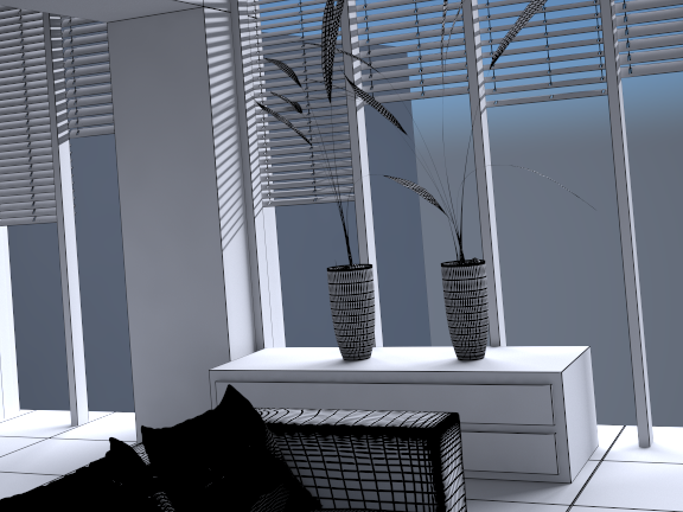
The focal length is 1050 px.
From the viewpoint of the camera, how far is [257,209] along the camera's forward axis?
5528 millimetres

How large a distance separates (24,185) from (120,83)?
1237 millimetres

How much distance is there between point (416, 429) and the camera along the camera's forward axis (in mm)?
3173

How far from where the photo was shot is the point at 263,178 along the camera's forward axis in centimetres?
558

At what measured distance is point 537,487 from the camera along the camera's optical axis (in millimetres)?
4329

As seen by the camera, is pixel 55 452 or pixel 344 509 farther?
pixel 55 452

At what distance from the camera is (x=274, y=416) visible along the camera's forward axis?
11.3ft

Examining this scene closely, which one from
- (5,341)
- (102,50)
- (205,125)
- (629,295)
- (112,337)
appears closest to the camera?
(629,295)

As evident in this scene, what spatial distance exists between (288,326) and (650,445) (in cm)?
1049

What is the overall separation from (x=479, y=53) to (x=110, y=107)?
2263 mm

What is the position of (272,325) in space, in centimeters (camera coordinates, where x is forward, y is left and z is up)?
(573, 38, -37)

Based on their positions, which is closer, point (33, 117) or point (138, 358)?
point (138, 358)

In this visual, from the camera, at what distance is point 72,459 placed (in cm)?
539

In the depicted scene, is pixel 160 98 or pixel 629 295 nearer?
pixel 629 295

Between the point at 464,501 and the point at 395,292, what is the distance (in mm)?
14074

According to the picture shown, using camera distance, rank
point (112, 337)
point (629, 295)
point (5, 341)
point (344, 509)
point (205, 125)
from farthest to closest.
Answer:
point (112, 337), point (5, 341), point (205, 125), point (629, 295), point (344, 509)

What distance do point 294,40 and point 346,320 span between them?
154 centimetres

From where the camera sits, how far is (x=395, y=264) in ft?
57.2

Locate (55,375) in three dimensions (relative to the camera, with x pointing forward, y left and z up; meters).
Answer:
(11.63, 3.13, -1.29)

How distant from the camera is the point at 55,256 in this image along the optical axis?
11.6m

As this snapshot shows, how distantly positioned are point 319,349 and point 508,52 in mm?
1749

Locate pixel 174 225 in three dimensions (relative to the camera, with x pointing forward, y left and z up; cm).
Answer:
(538, 86, 16)

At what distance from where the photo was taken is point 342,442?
3.26 meters
